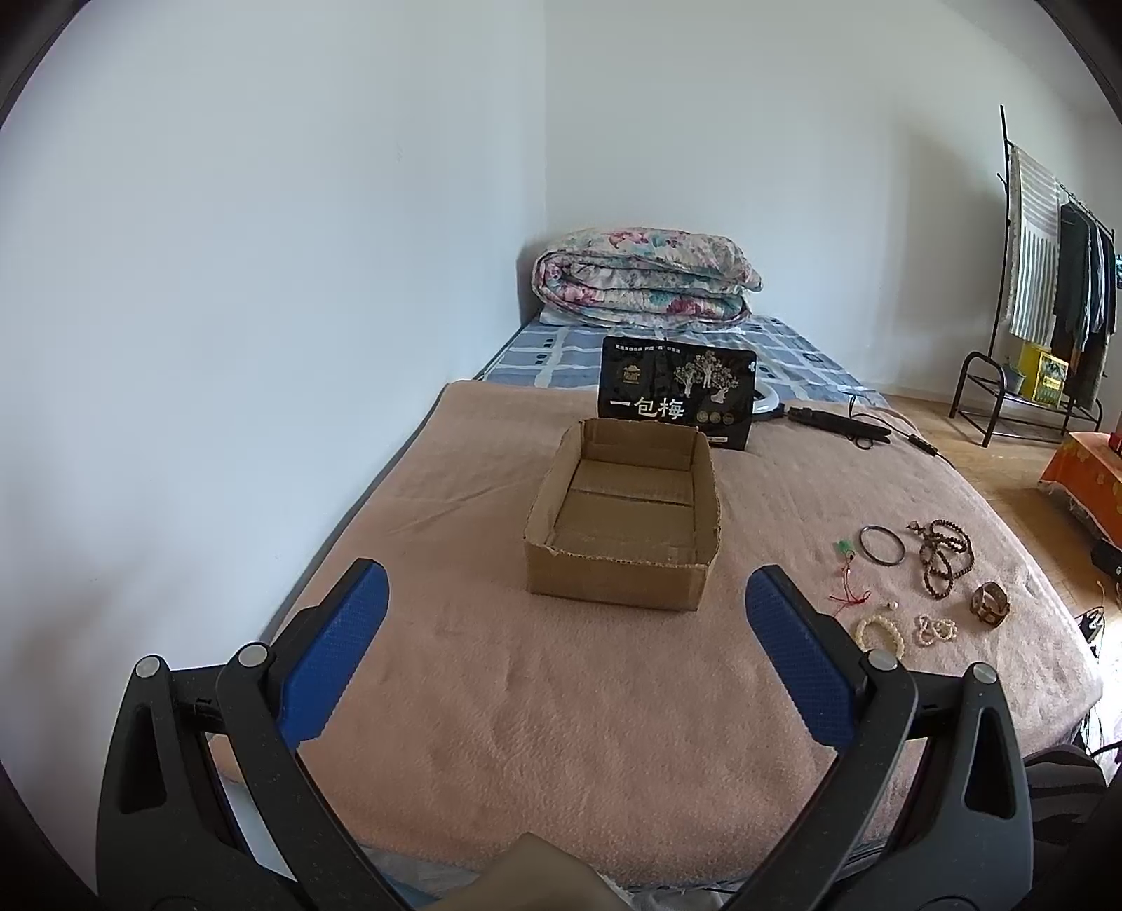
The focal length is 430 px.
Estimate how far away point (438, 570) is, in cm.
41.3
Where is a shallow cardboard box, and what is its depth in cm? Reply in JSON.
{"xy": [623, 523], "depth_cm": 47.6}
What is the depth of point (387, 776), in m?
0.220
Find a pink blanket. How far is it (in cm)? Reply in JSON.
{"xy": [562, 701], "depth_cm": 29.1}
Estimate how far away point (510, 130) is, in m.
1.008
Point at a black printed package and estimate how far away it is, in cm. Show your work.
Location: (676, 392)
Endpoints: (598, 381), (754, 401)
Size in pixels = √((754 − 598)² + (401 − 381)²) = 157 px
True size ≈ 24.1 cm
Distance from the camera = focal length × true size ÷ size in pixels = 430 × 24.1 ÷ 157 = 66.0 cm
